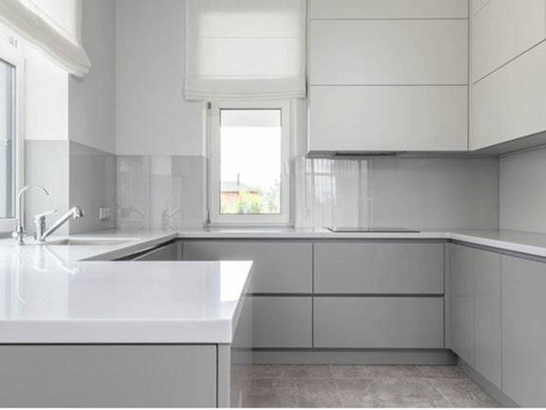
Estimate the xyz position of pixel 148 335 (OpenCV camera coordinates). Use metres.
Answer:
(-0.17, 0.18, 0.67)

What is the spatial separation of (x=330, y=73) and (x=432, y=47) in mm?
707

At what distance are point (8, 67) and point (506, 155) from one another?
10.7ft

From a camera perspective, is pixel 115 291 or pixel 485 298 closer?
pixel 115 291

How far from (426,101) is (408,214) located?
2.80 ft

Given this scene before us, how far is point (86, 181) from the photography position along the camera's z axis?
120 inches

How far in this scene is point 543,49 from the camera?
7.45ft

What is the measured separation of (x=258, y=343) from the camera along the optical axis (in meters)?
3.07

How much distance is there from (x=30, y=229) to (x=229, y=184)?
154cm

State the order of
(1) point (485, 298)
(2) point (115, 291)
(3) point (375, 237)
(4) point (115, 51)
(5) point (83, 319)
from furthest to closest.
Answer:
1. (4) point (115, 51)
2. (3) point (375, 237)
3. (1) point (485, 298)
4. (2) point (115, 291)
5. (5) point (83, 319)

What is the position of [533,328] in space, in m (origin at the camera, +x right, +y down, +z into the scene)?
(1.12, 0.53, 2.08)

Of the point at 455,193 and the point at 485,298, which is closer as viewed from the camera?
the point at 485,298

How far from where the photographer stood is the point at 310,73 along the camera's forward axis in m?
3.28

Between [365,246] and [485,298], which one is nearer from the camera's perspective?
[485,298]

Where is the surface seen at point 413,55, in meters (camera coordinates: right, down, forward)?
(0.94, -1.01, 3.24)

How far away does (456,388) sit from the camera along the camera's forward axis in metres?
2.71

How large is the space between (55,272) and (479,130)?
9.04 feet

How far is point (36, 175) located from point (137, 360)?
236 centimetres

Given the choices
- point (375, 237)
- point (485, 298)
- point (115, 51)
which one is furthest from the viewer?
point (115, 51)

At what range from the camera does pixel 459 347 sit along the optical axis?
289 cm

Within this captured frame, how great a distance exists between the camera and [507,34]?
2647 mm

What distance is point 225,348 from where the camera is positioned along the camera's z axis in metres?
0.69

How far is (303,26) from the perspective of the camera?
11.7 feet
